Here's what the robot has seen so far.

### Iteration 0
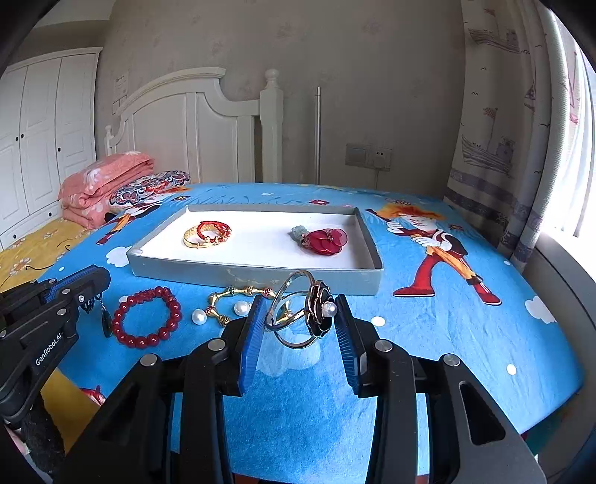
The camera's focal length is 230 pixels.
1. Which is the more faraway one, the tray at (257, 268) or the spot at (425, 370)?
The tray at (257, 268).
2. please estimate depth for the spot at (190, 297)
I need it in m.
Approx. 0.217 m.
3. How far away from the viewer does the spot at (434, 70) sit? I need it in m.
Approx. 0.565 m.

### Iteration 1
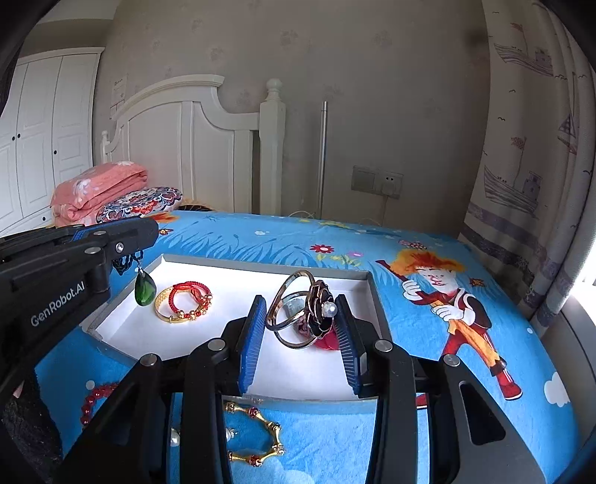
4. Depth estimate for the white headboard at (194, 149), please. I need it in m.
Approx. 0.905 m.
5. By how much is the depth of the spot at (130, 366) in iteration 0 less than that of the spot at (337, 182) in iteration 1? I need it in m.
0.675 m.
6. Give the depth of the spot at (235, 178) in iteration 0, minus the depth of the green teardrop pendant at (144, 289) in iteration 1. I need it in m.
0.874 m.
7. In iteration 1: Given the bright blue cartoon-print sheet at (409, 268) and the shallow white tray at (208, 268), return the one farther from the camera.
The bright blue cartoon-print sheet.
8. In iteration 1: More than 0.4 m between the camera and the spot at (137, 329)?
No.
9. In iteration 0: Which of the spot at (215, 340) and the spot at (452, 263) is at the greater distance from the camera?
The spot at (452, 263).
